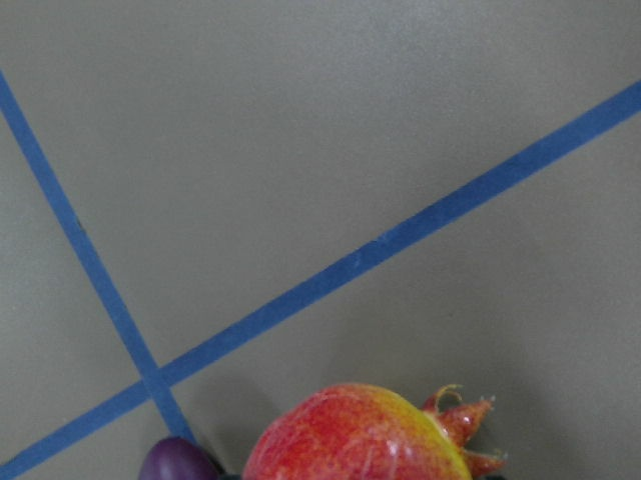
<question>From the camera, how far is the surface at <89, 286>? Give it in centimeters. Round it.</question>
<answer>Approximately 22 centimeters</answer>
<question>How distant is the pomegranate located at <361, 440> from the surface at <136, 422>? Give it in centimeters. Round it.</question>
<answer>Approximately 13 centimeters</answer>
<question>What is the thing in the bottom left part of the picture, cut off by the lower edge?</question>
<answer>A smooth, dark purple rounded object</answer>
<question>What's the camera depth reading for the surface at <269, 284>? Give it in centimeters. Round it.</question>
<answer>Approximately 20 centimeters</answer>
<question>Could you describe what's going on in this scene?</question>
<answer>A plain grey surface is marked with strips of blue tape that cross toward the lower left. At the bottom edge, a red and yellow pomegranate and a smooth dark purple object are partly in view.</answer>
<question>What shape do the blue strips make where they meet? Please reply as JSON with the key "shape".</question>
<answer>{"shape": "cross"}</answer>
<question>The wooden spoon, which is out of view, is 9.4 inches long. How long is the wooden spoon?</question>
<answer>9.4 inches</answer>
